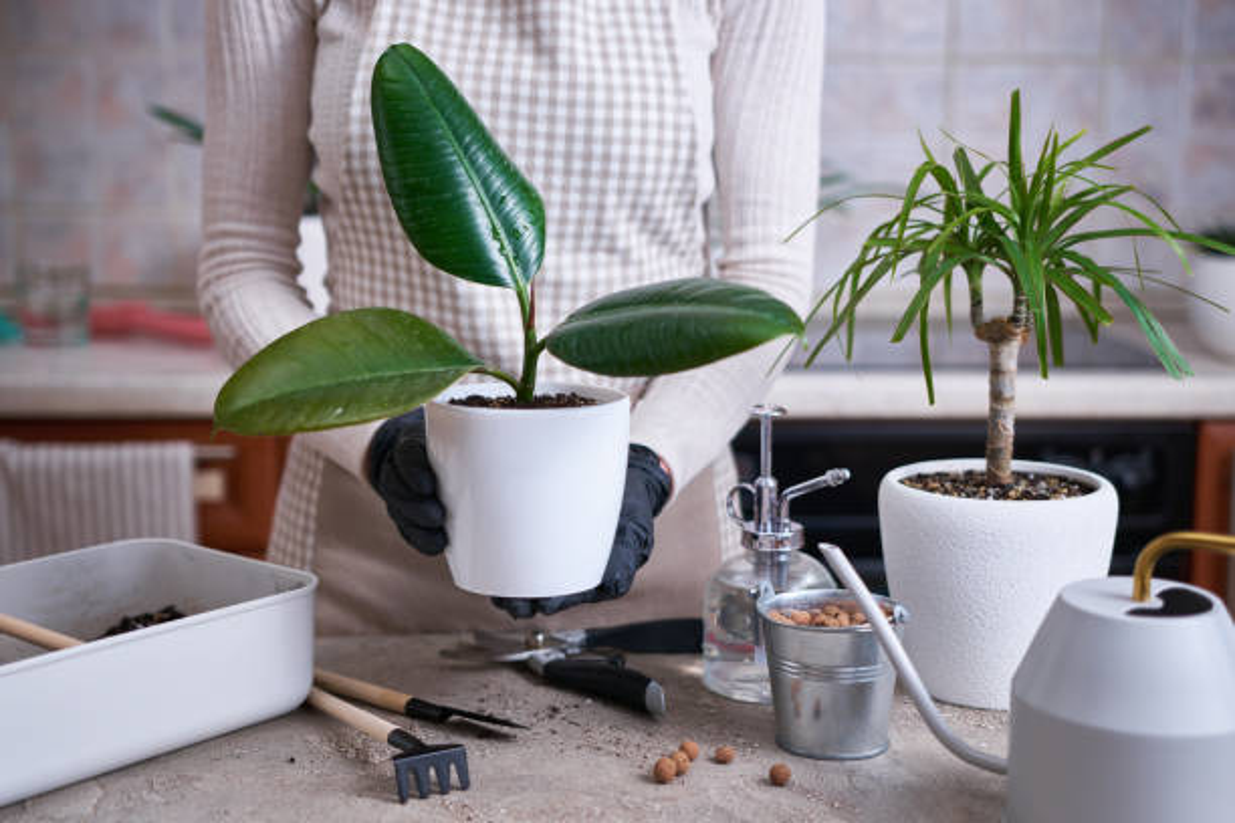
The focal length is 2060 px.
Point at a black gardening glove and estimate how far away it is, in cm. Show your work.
Position in the image: (624, 539)
Endpoints: (551, 614), (666, 475)
Apparent size = sqrt((666 - 551)^2 + (614 - 475)^2) = 180 px
Actual size ≈ 12.0 cm
Depth = focal length * actual size / apparent size = 2060 * 12.0 / 180 = 137.3 cm
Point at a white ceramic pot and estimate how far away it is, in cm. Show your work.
Position in the image: (985, 571)
Endpoints: (911, 656), (1078, 468)
Apparent size = sqrt((1078 - 911)^2 + (656 - 468)^2) = 251 px
Actual size ≈ 16.2 cm
Depth = focal length * actual size / apparent size = 2060 * 16.2 / 251 = 133.0 cm
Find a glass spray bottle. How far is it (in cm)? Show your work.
Position in the image: (753, 569)
Endpoints: (727, 696), (783, 410)
Apparent size = sqrt((783 - 727)^2 + (696 - 410)^2) = 291 px
Actual size ≈ 19.5 cm
Depth = focal length * actual size / apparent size = 2060 * 19.5 / 291 = 138.0 cm
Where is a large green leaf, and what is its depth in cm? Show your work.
Position in the image: (342, 374)
Endpoints: (214, 404), (463, 347)
Apparent size = sqrt((463 - 214)^2 + (404 - 347)^2) = 255 px
Actual size ≈ 13.8 cm
Depth = focal length * actual size / apparent size = 2060 * 13.8 / 255 = 111.5 cm
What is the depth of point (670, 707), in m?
1.348
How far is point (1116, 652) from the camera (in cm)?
109.0
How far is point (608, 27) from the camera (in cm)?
171.5
